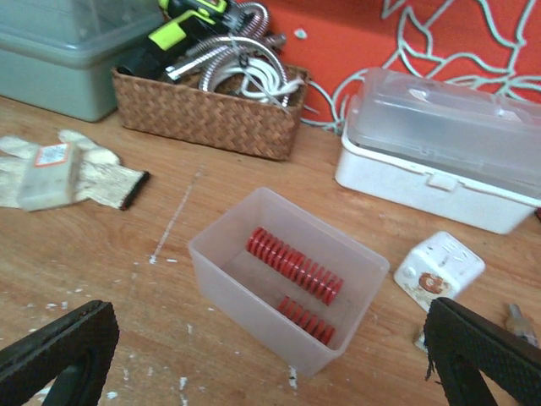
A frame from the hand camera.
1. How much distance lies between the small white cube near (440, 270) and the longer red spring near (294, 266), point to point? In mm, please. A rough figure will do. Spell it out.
one hundred forty millimetres
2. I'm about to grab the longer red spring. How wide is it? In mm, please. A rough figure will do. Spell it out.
twenty-eight millimetres
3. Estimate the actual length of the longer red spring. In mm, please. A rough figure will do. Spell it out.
one hundred one millimetres
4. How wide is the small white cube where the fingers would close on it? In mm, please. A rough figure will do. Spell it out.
seventy-seven millimetres
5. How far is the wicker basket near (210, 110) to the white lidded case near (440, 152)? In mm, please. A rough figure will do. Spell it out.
two hundred ninety-seven millimetres
